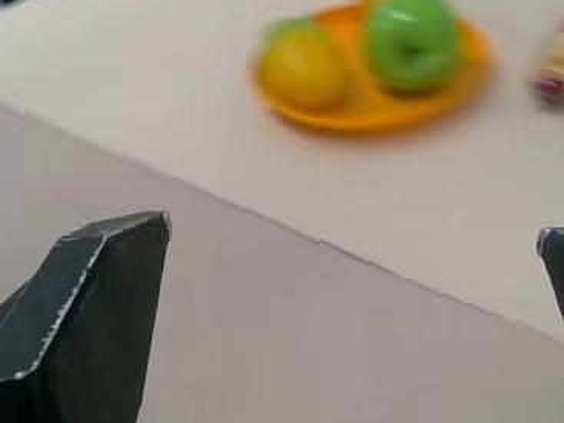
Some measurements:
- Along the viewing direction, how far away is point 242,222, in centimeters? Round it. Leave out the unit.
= 43
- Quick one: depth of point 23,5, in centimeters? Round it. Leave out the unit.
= 77
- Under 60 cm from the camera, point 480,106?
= Yes.
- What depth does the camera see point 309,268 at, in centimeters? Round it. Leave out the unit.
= 39
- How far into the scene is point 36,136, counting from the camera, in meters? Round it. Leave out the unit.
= 0.55
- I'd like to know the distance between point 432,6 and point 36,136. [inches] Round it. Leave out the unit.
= 14
